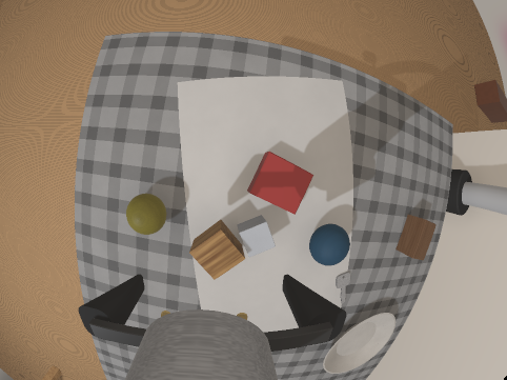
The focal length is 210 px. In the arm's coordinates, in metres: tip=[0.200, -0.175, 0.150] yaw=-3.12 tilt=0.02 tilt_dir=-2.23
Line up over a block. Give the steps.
Block: at (217, 250)
Where the gripper would land: (214, 257)
Error right in the picture ~ 0.003 m
Error up in the picture ~ 0.008 m
Picture right, in the arm's axes = (cos(yaw), sin(yaw)) = (cos(-3.12), sin(-3.12)) = (-1.000, -0.022)
Picture up, in the arm's axes = (-sin(yaw), cos(yaw)) = (0.022, -1.000)
Move = error right * picture right + error up * picture up = 0.003 * (-1.000, -0.022) + 0.008 * (0.022, -1.000) = (-0.003, -0.008) m
Target = tip + move = (0.200, -0.175) + (-0.003, -0.008) = (0.197, -0.183) m
Length of the move = sqrt((-0.003)**2 + (-0.008)**2) = 0.009 m
Lined up already (within 0.02 m)? 0.009 < 0.02, so yes
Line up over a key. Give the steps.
Key: at (342, 284)
Where the gripper would land: (214, 257)
Error right in the picture ~ 0.172 m
Error up in the picture ~ -0.075 m
Picture right, in the arm's axes = (cos(yaw), sin(yaw)) = (cos(-3.12), sin(-3.12)) = (-1.000, -0.022)
Picture up, in the arm's axes = (-sin(yaw), cos(yaw)) = (0.022, -1.000)
Move = error right * picture right + error up * picture up = 0.172 * (-1.000, -0.022) + (-0.075) * (0.022, -1.000) = (-0.174, 0.071) m
Target = tip + move = (0.200, -0.175) + (-0.174, 0.071) = (0.026, -0.104) m
Length of the move = sqrt((-0.174)**2 + 0.071**2) = 0.188 m
Lined up already (within 0.02 m)? 0.188 >= 0.02, so no
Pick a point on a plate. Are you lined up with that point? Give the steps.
Plate: at (360, 343)
Where the gripper would land: (214, 257)
Error right in the picture ~ 0.258 m
Error up in the picture ~ -0.232 m
Picture right, in the arm's axes = (cos(yaw), sin(yaw)) = (cos(-3.12), sin(-3.12)) = (-1.000, -0.022)
Picture up, in the arm's axes = (-sin(yaw), cos(yaw)) = (0.022, -1.000)
Move = error right * picture right + error up * picture up = 0.258 * (-1.000, -0.022) + (-0.232) * (0.022, -1.000) = (-0.263, 0.226) m
Target = tip + move = (0.200, -0.175) + (-0.263, 0.226) = (-0.063, 0.051) m
Length of the move = sqrt((-0.263)**2 + 0.226**2) = 0.347 m
Lined up (within 0.02 m)? 0.347 >= 0.02, so no
